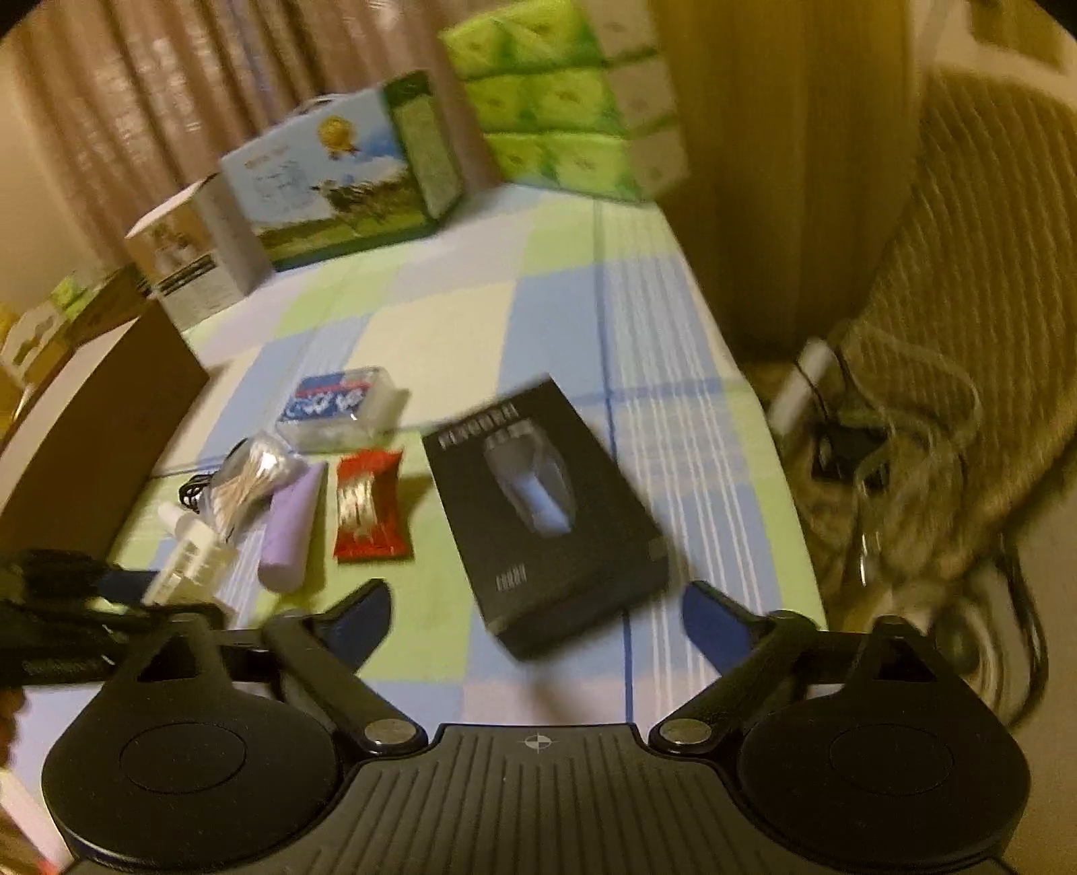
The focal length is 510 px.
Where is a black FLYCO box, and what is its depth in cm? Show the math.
Pixel: (559, 545)
Endpoints: (460, 555), (620, 473)
Size in pixels = sqrt((620 - 460)^2 + (555 - 473)^2) = 180 px
Actual size ≈ 7.6 cm
Depth = focal length * actual size / size in pixels = 510 * 7.6 / 180 = 21.5 cm
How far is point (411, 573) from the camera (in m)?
0.258
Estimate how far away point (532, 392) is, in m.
0.263
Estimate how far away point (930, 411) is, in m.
0.541
